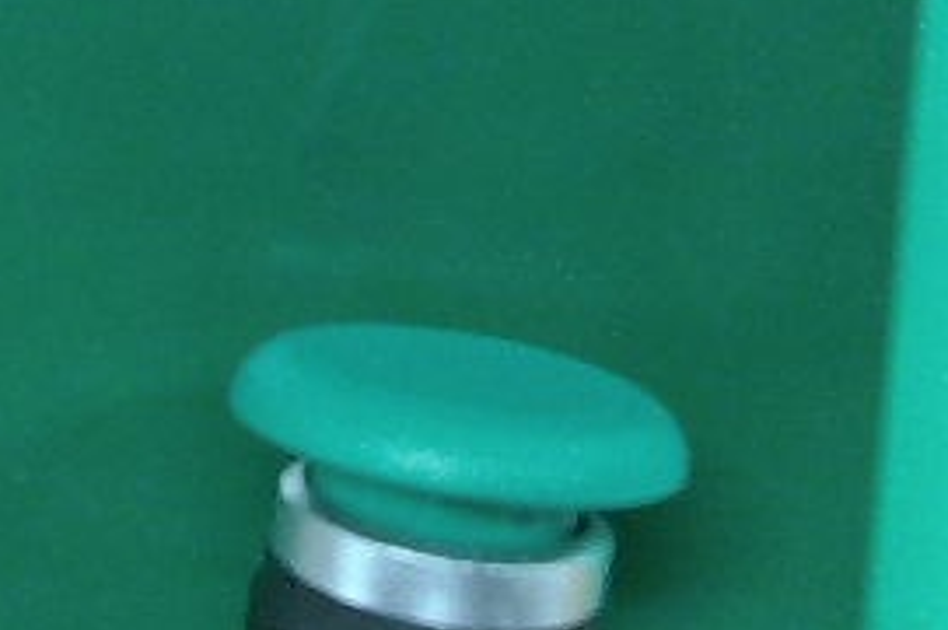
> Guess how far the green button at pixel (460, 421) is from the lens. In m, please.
0.141 m
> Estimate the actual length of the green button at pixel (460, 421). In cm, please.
4.1 cm
